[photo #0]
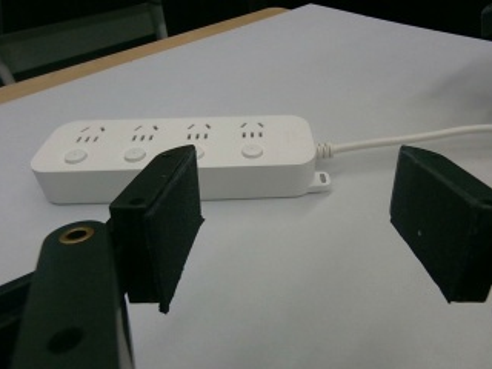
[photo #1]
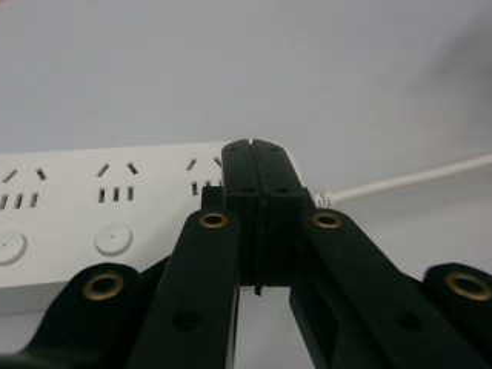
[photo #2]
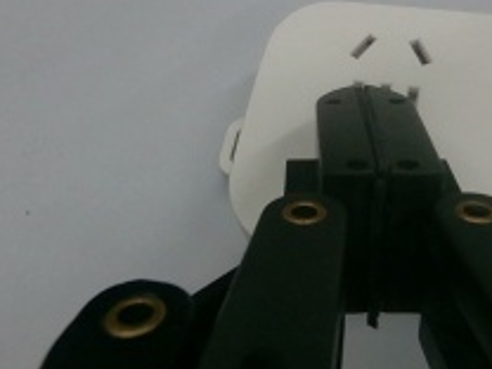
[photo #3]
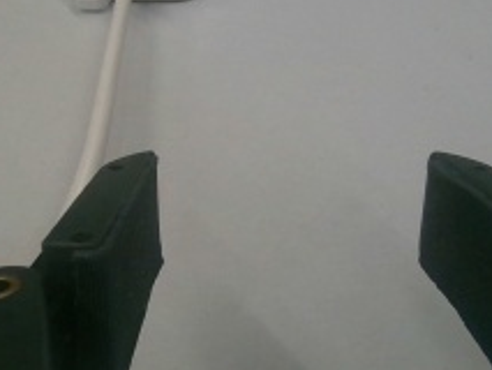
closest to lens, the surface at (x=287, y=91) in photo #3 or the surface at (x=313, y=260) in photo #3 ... surface at (x=313, y=260) in photo #3
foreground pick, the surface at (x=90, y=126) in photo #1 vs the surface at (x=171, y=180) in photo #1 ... surface at (x=171, y=180) in photo #1
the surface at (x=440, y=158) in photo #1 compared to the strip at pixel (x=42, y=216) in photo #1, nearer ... strip at pixel (x=42, y=216) in photo #1
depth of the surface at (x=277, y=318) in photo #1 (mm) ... 157
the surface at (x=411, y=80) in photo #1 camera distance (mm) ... 275
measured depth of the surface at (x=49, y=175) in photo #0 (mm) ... 239
